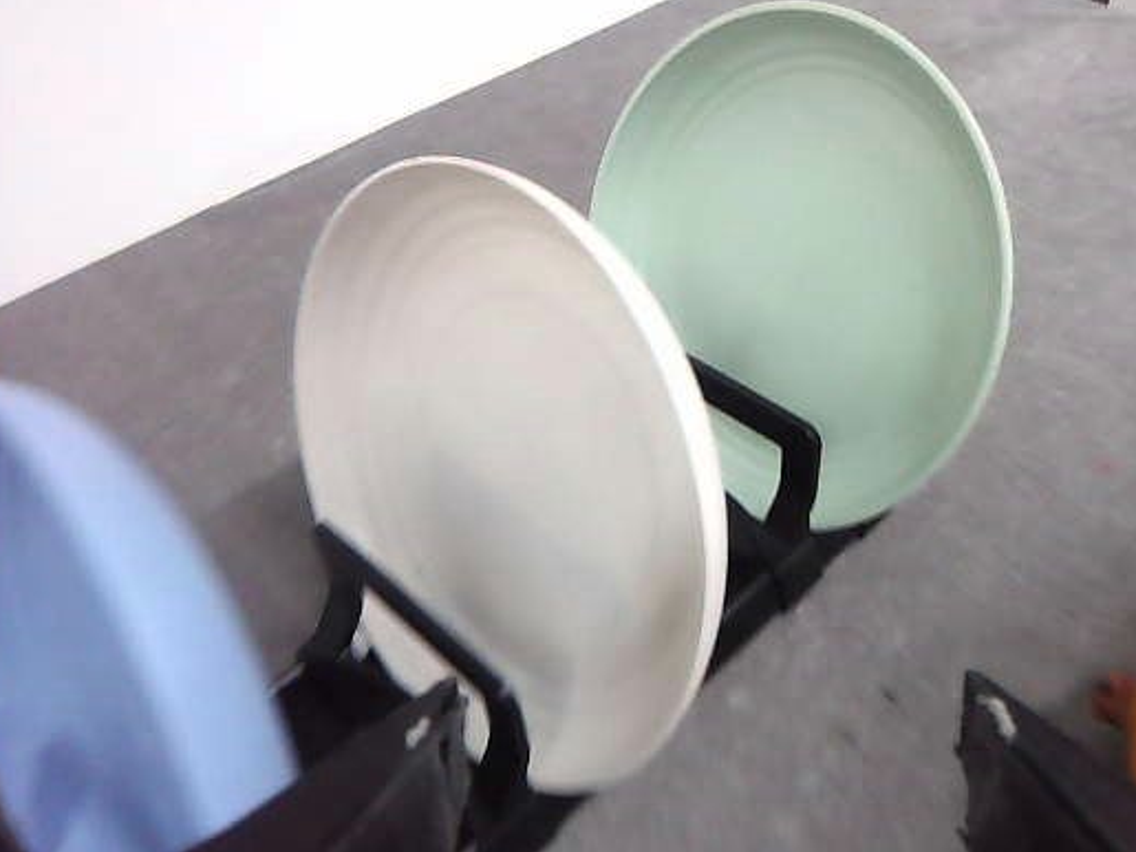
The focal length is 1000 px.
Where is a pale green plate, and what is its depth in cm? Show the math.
Position in the image: (801, 193)
Endpoints: (689, 37), (969, 426)
Apparent span = sqrt((969 - 689)**2 + (426 - 37)**2) = 479 px
Physical span ~ 19.2 cm
Distance from the camera = focal length * physical span / apparent span = 1000 * 19.2 / 479 = 40.1 cm
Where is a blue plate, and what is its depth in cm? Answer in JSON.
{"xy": [159, 667], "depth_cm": 18.7}
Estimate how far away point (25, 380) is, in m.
0.538
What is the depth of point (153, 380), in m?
0.532
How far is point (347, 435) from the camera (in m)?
0.387
